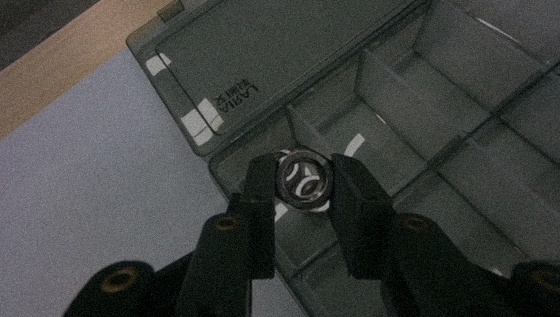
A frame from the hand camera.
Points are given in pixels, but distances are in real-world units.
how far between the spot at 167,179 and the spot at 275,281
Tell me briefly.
I'd say 92 mm.
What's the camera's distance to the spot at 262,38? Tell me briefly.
Around 201 mm.
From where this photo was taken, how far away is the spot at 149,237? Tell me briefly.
That's 173 mm.
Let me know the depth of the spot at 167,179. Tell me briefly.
183 mm from the camera.
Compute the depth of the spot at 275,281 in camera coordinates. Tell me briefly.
Somewhere near 154 mm.
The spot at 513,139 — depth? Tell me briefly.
Estimated at 157 mm.
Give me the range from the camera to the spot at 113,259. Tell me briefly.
The depth is 171 mm.
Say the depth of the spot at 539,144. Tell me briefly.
Roughly 150 mm.
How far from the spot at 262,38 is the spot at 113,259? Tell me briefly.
Approximately 172 mm.
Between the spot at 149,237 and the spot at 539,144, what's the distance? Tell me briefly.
Best guess: 224 mm.
